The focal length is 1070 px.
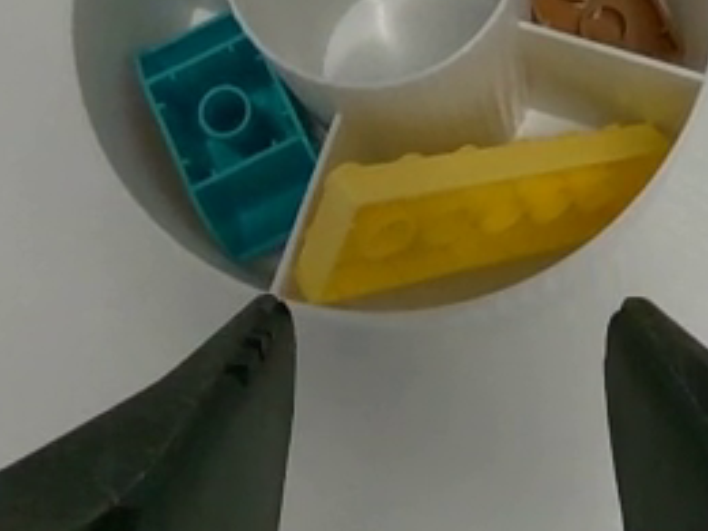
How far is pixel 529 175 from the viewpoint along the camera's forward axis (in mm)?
239

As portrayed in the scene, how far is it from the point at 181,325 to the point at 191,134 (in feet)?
0.258

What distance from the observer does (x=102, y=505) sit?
0.083 m

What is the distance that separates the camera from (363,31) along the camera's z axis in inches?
11.94

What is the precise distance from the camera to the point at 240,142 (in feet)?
0.863

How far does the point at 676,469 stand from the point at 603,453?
0.687ft

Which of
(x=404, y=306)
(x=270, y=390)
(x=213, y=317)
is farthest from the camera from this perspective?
(x=213, y=317)

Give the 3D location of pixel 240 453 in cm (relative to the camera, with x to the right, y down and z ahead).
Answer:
(-1.1, 1.9, 11.2)

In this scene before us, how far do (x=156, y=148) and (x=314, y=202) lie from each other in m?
0.059

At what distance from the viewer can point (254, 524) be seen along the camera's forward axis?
120 mm

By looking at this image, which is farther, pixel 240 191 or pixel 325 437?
pixel 325 437

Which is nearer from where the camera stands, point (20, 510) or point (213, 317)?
point (20, 510)

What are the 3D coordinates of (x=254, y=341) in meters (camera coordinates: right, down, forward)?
(-0.011, 0.009, 0.126)

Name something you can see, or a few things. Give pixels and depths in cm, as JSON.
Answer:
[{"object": "yellow lego", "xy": [491, 213], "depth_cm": 24.1}, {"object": "teal lego", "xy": [227, 132], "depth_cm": 27.2}]

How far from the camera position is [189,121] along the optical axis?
270mm

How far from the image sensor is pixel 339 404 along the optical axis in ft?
1.041

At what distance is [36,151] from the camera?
344 mm

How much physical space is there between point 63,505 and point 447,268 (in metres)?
0.164
